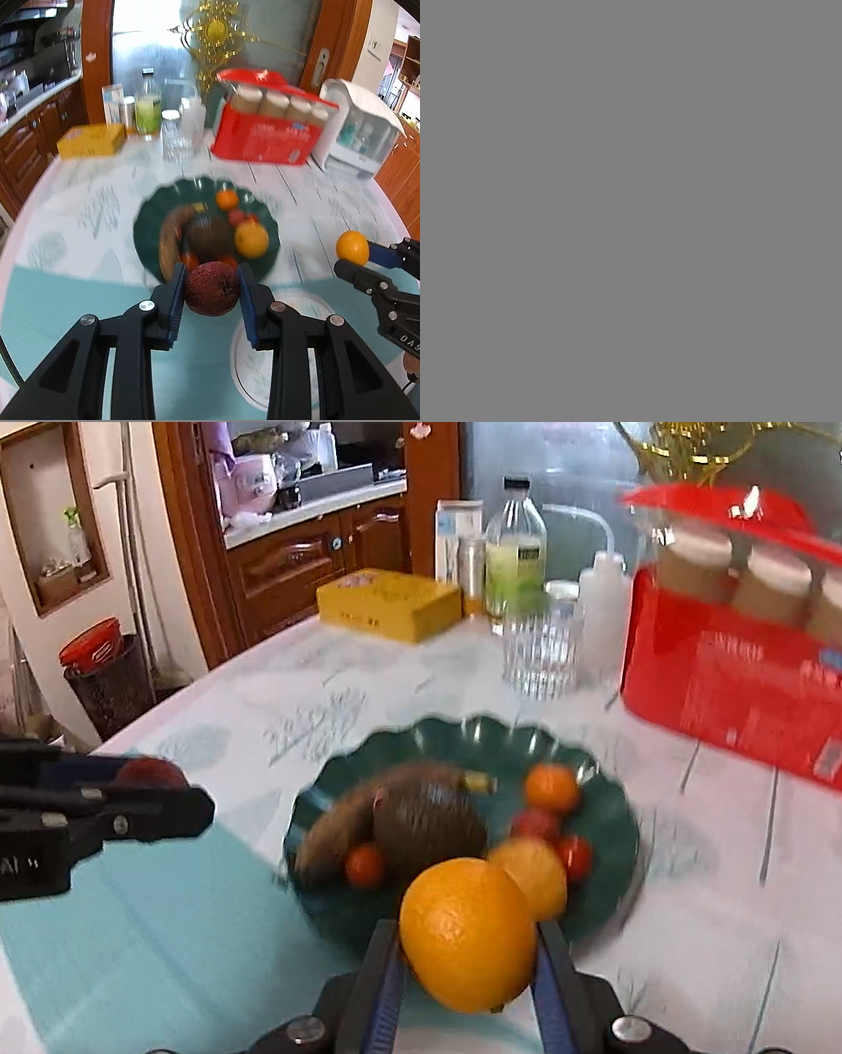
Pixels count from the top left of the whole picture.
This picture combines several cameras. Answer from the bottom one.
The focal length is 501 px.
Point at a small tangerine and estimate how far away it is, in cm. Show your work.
Pixel: (550, 788)
Endpoints: (524, 780), (578, 796)
Size in pixels = √((578 - 524)² + (796 - 780)²) = 56 px
True size ≈ 4.0 cm
Distance = focal length × true size / size in pixels = 501 × 4.0 / 56 = 35.8 cm
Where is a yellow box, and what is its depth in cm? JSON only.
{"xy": [387, 603], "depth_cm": 57.7}
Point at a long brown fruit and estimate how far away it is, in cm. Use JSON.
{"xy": [334, 833], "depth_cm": 31.6}
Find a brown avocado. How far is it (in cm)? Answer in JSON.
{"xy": [430, 823], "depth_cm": 29.4}
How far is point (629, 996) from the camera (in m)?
0.270
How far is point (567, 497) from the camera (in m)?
0.568
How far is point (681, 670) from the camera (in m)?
0.399
